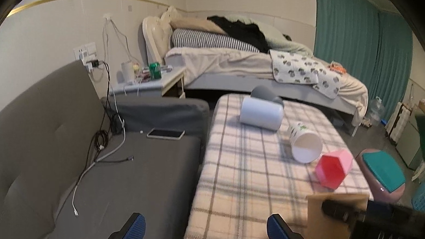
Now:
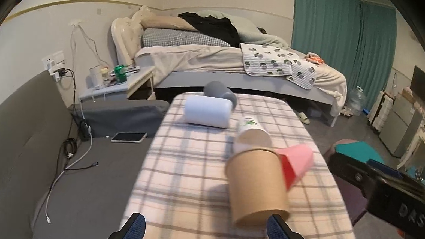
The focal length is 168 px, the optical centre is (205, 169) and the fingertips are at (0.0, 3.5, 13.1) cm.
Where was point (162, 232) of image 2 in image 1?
[236, 222]
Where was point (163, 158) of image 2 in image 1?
[225, 154]
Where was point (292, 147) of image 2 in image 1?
[336, 152]
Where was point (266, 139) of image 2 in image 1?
[318, 143]
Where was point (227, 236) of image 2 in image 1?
[294, 225]
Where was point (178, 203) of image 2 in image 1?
[248, 196]
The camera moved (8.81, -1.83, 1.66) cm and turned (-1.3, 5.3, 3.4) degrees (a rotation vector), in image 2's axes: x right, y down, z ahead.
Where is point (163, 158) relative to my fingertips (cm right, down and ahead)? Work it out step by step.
In image 1: (225, 154)
Lens distortion: small
With the camera's turn undone = (225, 154) rotated by (1.3, -5.3, -3.4) degrees = (208, 150)
Disparity in x = 208 - 163 = 45 px
Pixels from centre = 208 - 205 = 3 px
Depth = (focal length * move right - pixels from centre * move ahead) / disparity = (168 * 8.81 - 3 * 1.66) / 45 = (1480.08 - 4.98) / 45 = 1475.1 / 45 = 32.8 cm
Right of the camera: about -8.4 cm
Down from the camera: about -2.2 cm
From the fingertips = (right, down, depth) - fingertips = (-8.4, -2.2, 32.8) - (0.0, 3.5, 13.1) = (-8.4, -5.7, 19.7) cm
Would the fingertips close on that exact spot? no
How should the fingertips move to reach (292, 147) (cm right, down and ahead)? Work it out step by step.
In image 1: (336, 152)
Lens distortion: too large to triangulate
Estimated depth: about 26.1 cm
Right of the camera: about 15.0 cm
Down from the camera: about -3.9 cm
From the fingertips = (right, down, depth) - fingertips = (15.0, -3.9, 26.1) - (0.0, 3.5, 13.1) = (15.0, -7.4, 13.0) cm
Would the fingertips close on that exact spot? no
